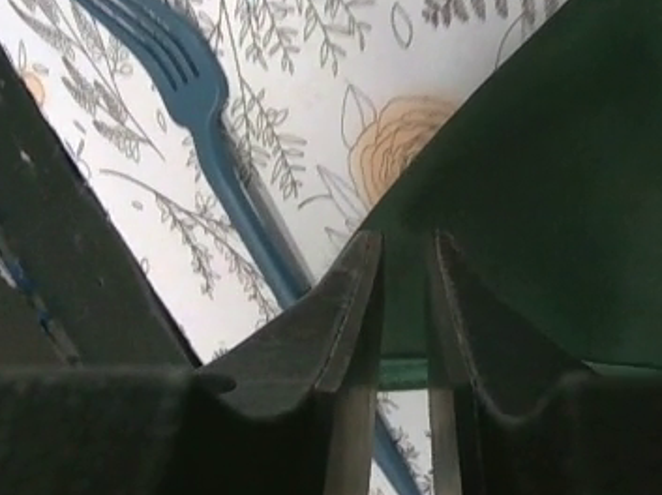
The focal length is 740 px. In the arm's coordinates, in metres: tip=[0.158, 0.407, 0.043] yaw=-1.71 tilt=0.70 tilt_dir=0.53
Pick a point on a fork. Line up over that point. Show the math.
Fork: at (156, 32)
Spot straight below the gripper: (441, 214)
Gap right in the image ≈ -0.082 m
Gap up in the image ≈ 0.033 m
Image right, in the arm's axes = (cos(yaw), sin(yaw)) = (cos(-1.71), sin(-1.71)) = (-0.139, -0.990)
Image up, in the arm's axes = (-sin(yaw), cos(yaw)) = (0.990, -0.139)
Move = gap right × image right + gap up × image up = -0.082 × (-0.139, -0.990) + 0.033 × (0.990, -0.139) = (0.044, 0.077) m
New position = tip + move = (0.158, 0.407) + (0.044, 0.077) = (0.202, 0.484) m
Length of the move = √(0.044² + 0.077²) = 0.089 m
Lined up to begin with (within 0.02 m)? 0.089 ≥ 0.02, so no
